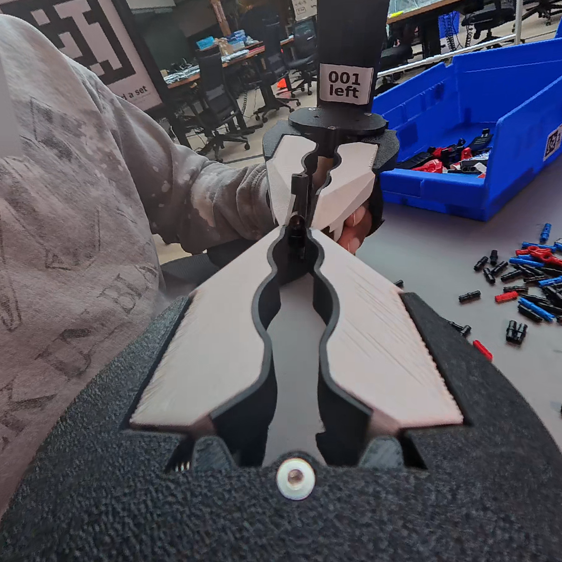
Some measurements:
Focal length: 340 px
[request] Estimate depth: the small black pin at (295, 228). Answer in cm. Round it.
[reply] Approx. 14 cm.
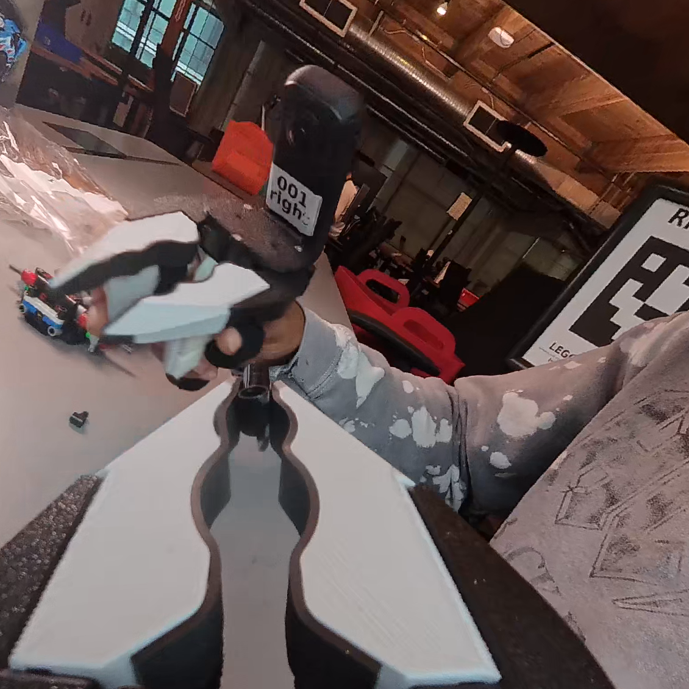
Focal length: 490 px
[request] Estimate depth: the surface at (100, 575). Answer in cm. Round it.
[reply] Approx. 6 cm.
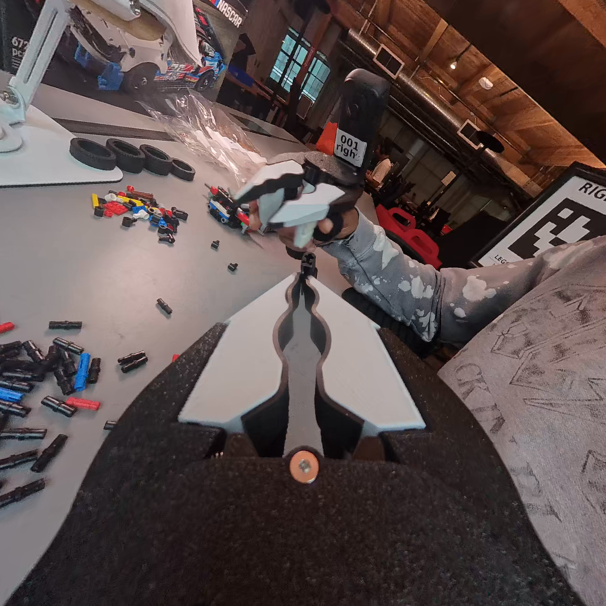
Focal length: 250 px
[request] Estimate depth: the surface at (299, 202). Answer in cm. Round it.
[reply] Approx. 22 cm.
